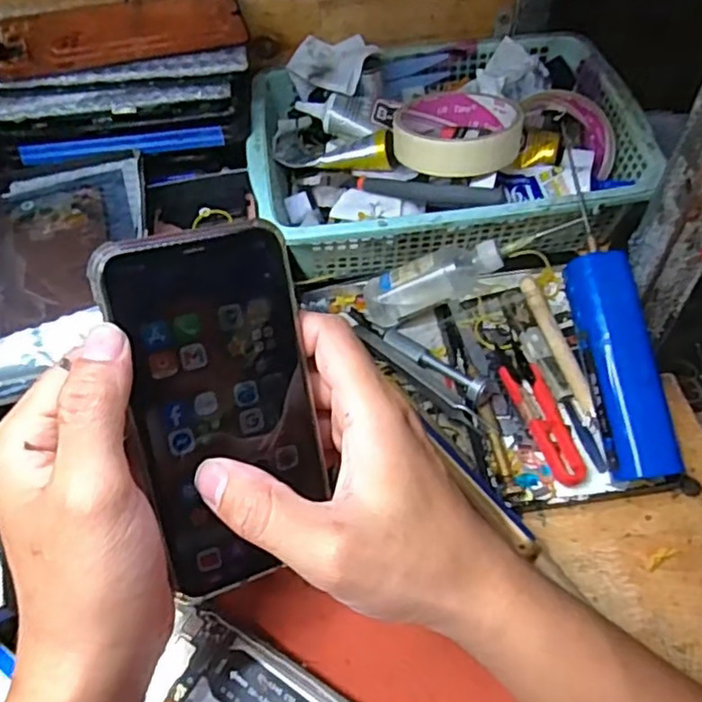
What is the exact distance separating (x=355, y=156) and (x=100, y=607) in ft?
1.124

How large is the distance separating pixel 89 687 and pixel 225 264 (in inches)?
6.29

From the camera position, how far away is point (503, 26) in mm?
498

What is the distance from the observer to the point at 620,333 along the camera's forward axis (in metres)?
0.364

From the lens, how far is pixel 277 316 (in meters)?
0.271

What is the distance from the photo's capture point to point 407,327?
0.442 metres

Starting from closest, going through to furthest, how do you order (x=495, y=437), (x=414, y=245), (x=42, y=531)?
1. (x=42, y=531)
2. (x=495, y=437)
3. (x=414, y=245)

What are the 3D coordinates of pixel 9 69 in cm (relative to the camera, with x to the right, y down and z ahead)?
(-21.0, -17.3, 39.6)

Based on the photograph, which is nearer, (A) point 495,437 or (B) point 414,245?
(A) point 495,437

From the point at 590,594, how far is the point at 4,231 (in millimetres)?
404

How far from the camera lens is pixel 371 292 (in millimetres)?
432

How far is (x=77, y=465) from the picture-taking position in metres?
0.214

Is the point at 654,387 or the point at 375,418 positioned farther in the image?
the point at 654,387

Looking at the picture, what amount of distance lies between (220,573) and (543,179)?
329mm

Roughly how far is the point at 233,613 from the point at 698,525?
25.8 centimetres

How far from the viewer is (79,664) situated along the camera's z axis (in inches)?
8.59

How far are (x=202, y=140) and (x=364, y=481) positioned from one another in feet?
0.979

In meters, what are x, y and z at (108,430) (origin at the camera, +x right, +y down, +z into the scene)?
(-0.083, 0.027, 0.221)

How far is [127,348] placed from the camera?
0.781 ft

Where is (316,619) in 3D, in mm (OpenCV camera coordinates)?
(-18, 141, 338)

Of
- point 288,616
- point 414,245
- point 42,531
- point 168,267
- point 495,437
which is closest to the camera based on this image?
point 42,531

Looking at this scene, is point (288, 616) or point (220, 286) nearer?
point (220, 286)

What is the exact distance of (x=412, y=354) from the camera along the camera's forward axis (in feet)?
1.363
